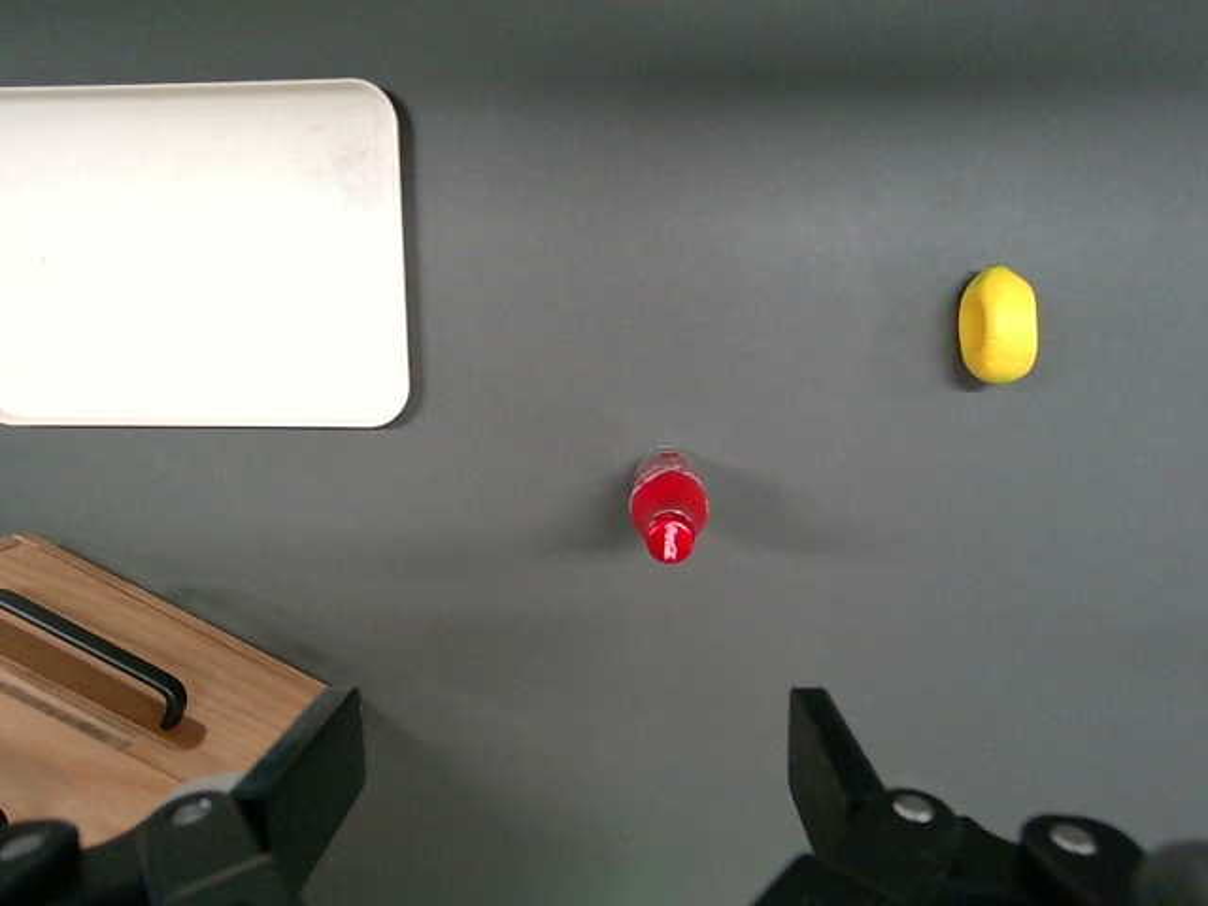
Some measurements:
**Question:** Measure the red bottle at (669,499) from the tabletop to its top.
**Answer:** 18.9 centimeters

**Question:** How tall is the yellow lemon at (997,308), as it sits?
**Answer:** 5.3 centimeters

